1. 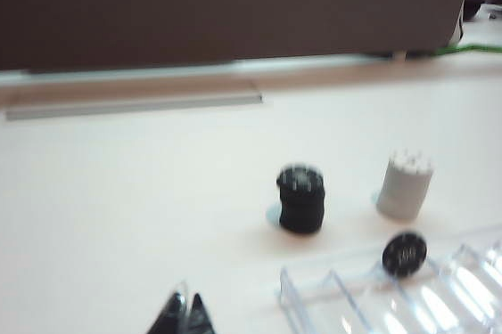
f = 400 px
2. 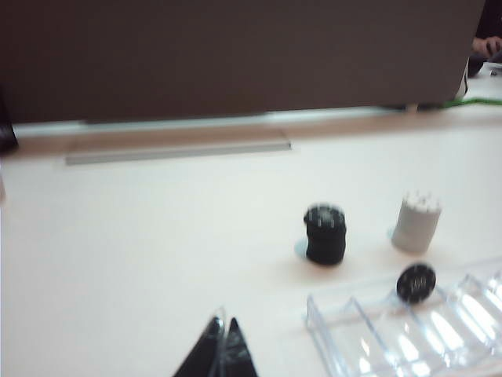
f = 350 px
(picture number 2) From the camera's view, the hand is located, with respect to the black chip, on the left.
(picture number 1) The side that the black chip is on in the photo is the right.
